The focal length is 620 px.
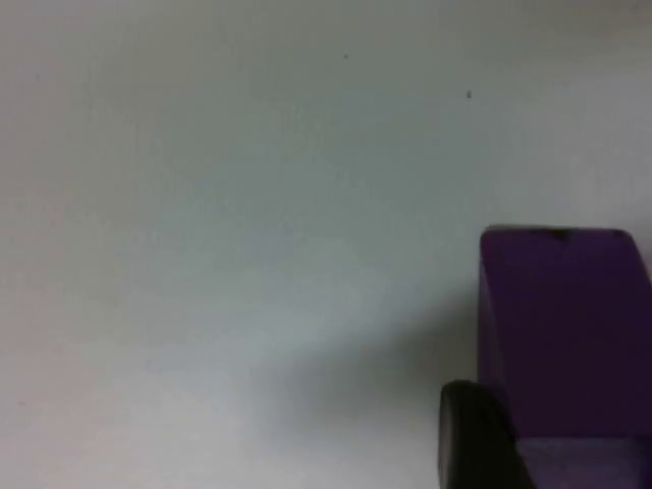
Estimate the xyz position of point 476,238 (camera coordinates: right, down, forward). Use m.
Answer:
(0.030, -0.005, 0.124)

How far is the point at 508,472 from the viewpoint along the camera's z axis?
0.08 metres

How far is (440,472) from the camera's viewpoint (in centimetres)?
12.1

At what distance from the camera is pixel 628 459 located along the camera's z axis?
109mm

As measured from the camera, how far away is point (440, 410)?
12.2cm

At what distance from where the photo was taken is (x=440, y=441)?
121 mm

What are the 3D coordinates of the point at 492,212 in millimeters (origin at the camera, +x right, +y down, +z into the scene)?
(33, -10, 123)

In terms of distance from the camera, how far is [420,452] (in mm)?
130

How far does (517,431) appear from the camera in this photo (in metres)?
0.10

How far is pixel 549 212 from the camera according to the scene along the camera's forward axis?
12.3 centimetres

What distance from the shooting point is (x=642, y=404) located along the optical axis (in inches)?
4.16
